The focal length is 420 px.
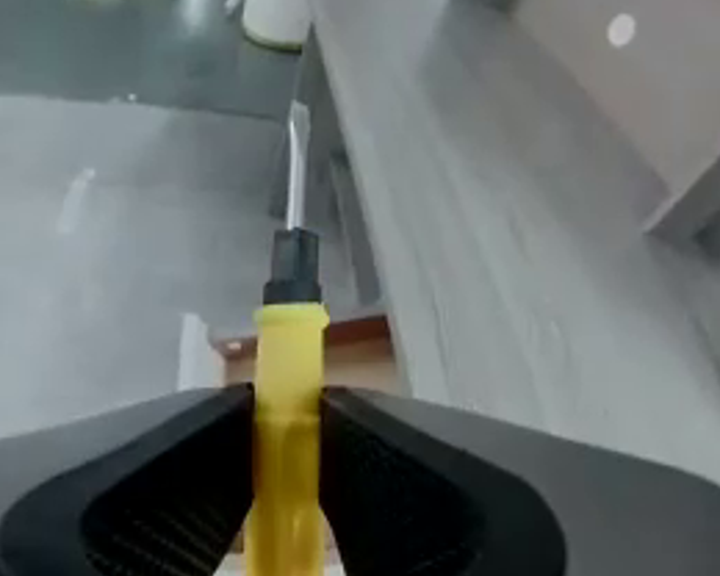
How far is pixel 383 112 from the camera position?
0.375 m

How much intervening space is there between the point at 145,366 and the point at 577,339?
0.842 metres

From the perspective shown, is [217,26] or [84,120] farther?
[217,26]

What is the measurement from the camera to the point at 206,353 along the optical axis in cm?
35.0

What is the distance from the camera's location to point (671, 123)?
0.460 meters

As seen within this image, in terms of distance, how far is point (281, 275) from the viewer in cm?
11.4

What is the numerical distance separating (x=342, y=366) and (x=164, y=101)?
2.896ft

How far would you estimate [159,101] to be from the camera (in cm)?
90.0

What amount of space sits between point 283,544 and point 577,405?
21.8 centimetres

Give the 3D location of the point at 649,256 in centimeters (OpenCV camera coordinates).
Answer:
(28.3, -1.9, 38.2)

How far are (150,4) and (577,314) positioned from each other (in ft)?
5.029

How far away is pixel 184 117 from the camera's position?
927mm

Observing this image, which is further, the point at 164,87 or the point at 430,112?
the point at 164,87

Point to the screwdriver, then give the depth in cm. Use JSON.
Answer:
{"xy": [286, 436], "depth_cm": 11.3}

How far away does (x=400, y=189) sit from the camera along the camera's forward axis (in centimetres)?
32.1

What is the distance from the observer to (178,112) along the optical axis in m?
0.903

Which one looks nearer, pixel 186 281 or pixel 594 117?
pixel 594 117

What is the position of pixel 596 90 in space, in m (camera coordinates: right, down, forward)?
(0.375, -0.281, 0.564)

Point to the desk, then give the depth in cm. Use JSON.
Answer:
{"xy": [497, 200], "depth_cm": 35.1}
